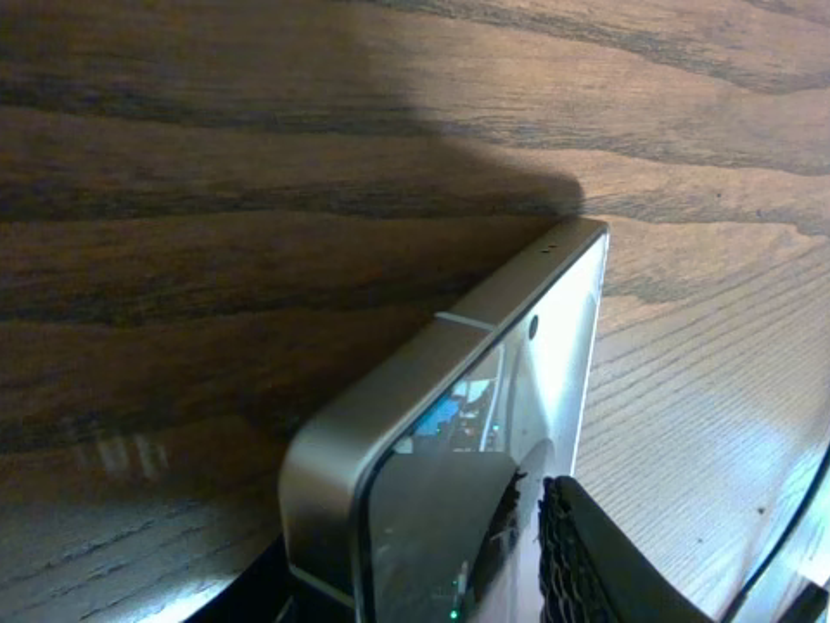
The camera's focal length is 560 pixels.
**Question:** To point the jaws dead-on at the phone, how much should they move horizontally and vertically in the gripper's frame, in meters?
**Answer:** It needs 0.001 metres left and 0.028 metres up.

